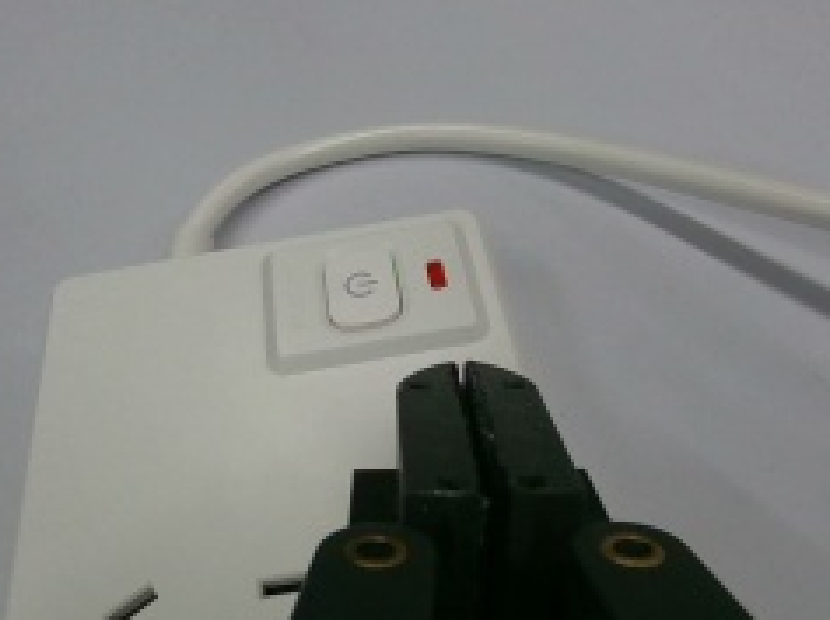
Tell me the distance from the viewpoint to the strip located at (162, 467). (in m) 0.123 metres
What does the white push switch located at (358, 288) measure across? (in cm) 1.3 centimetres
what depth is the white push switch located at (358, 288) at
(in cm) 13.6 centimetres
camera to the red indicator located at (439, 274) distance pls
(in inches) 5.4 inches
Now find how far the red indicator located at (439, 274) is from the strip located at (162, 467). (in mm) 58 millimetres
